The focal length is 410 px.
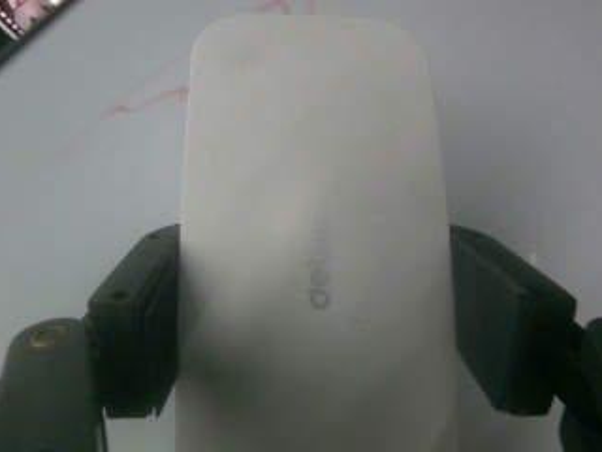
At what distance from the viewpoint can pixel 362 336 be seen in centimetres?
8.8

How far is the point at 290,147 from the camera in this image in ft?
0.32

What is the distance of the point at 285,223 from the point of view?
9.1 centimetres

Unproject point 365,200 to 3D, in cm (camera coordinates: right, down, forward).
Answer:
(1.5, -0.6, 9.4)

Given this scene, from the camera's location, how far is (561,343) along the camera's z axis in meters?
0.07

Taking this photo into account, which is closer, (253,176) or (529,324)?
(529,324)

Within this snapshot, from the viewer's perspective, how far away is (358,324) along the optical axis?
0.290 ft

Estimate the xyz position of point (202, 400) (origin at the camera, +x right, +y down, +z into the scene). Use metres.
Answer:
(-0.021, 0.036, 0.084)

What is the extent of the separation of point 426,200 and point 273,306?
0.139 ft

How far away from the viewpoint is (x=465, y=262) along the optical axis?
8.9cm

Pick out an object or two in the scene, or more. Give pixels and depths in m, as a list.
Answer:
- white whiteboard eraser (315, 234): 0.091 m

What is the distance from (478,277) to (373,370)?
0.03m

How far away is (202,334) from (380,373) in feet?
0.13

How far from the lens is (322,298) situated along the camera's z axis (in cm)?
8.9

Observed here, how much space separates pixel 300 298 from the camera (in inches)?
3.47
